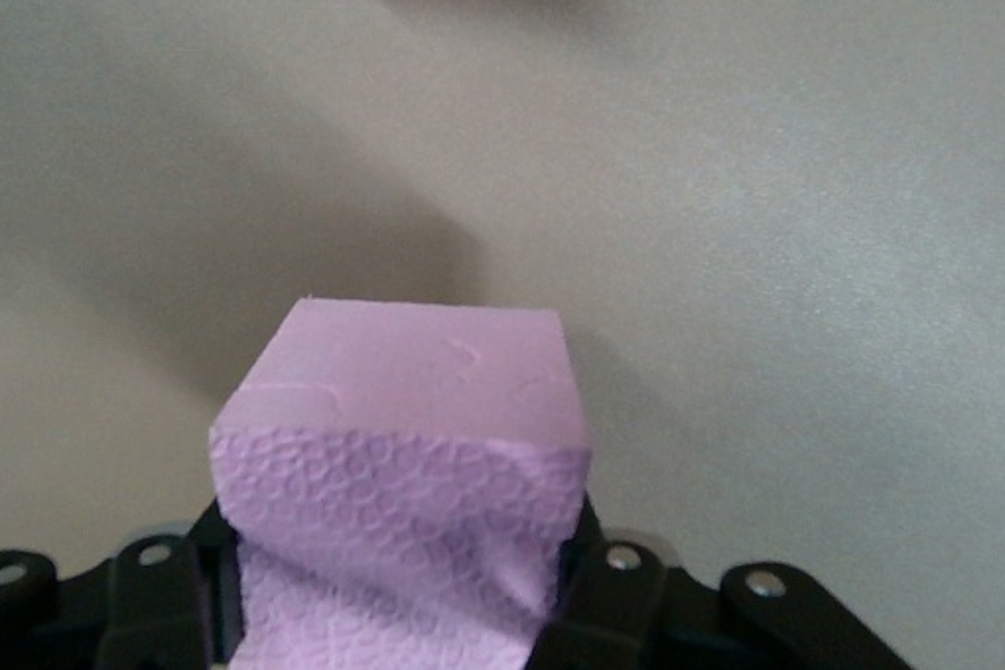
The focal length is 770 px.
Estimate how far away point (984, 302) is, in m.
0.207
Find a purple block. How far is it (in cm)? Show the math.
Location: (402, 442)
Edges: (217, 493), (582, 493)
Span in the image = 582 - 217 = 365 px
Physical span ≈ 5.8 cm
Depth = focal length · physical span / span in the image = 770 · 5.8 / 365 = 12.2 cm
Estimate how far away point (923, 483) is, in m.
0.219
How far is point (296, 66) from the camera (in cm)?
20.1
